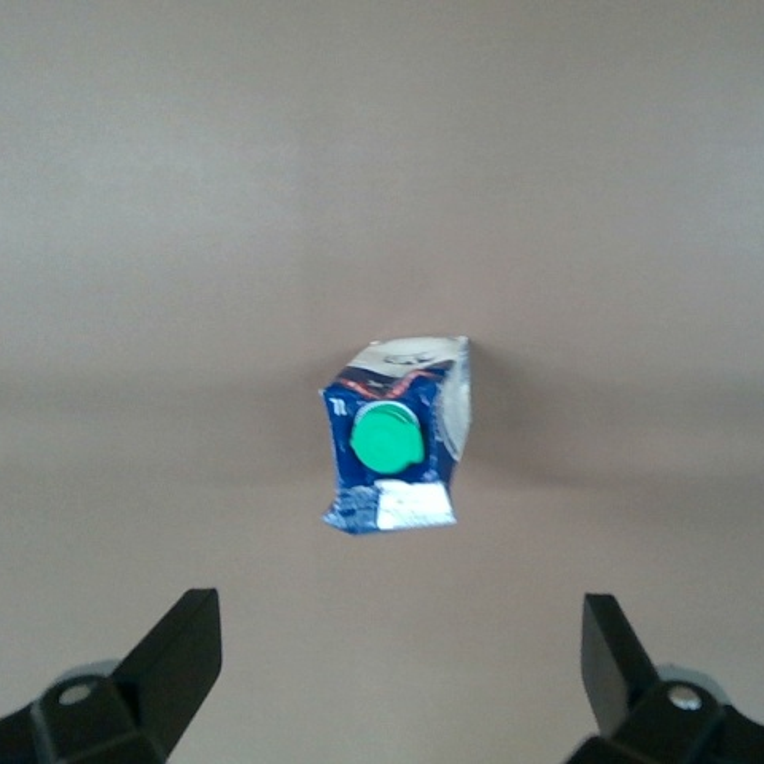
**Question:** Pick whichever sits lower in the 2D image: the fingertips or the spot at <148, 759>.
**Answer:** The spot at <148, 759> is lower in the 2D image.

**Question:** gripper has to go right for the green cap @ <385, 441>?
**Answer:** No.

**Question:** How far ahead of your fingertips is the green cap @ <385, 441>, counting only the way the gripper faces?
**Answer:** 0.138 m along the approach axis.

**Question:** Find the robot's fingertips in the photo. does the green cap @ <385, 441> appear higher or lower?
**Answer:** In the photo, the green cap @ <385, 441> appears higher than the robot's fingertips.

